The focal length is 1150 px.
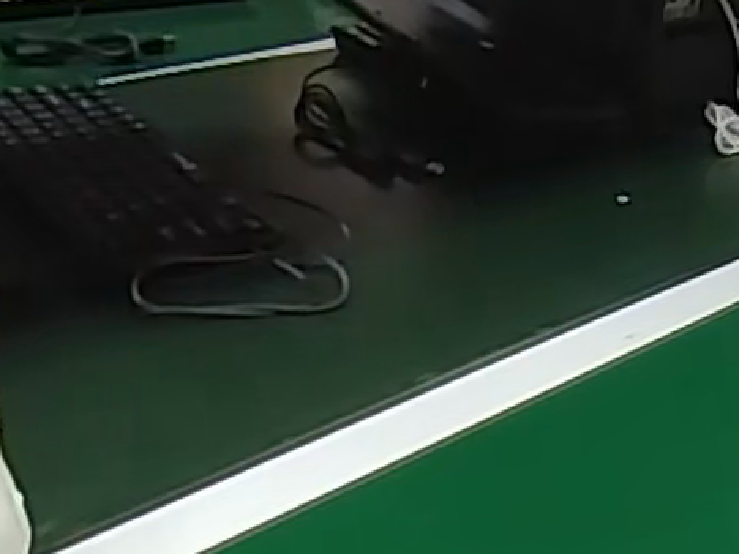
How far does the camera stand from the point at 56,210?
77.2 cm

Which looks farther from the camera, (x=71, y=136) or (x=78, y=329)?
(x=71, y=136)

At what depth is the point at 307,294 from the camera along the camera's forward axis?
2.337 ft

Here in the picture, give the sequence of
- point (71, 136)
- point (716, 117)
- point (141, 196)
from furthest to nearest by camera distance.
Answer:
point (716, 117)
point (71, 136)
point (141, 196)

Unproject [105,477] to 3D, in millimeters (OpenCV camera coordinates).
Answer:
(-135, 103, 610)

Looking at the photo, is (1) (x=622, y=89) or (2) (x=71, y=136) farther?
(1) (x=622, y=89)

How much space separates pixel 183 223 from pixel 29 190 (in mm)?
116

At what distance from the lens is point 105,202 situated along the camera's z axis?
0.782 meters

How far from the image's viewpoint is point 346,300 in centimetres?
70.7

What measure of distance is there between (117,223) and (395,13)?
48.1cm

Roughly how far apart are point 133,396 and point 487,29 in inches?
22.95

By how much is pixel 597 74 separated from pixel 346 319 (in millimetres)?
437

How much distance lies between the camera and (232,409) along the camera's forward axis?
65.2 centimetres

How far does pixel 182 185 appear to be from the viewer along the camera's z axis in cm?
81.4

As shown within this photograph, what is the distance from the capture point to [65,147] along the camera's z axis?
856 millimetres

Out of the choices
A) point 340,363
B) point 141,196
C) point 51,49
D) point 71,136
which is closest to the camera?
point 340,363

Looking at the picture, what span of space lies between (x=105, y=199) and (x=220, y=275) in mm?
118

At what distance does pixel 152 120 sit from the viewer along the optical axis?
0.956m

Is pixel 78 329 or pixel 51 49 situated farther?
pixel 51 49

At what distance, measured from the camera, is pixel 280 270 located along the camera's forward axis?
2.390ft

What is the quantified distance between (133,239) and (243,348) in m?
0.115

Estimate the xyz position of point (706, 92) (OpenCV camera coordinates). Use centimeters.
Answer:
(30.1, -16.6, 100.9)

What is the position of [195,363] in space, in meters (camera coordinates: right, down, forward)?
(-0.100, 0.050, 0.675)
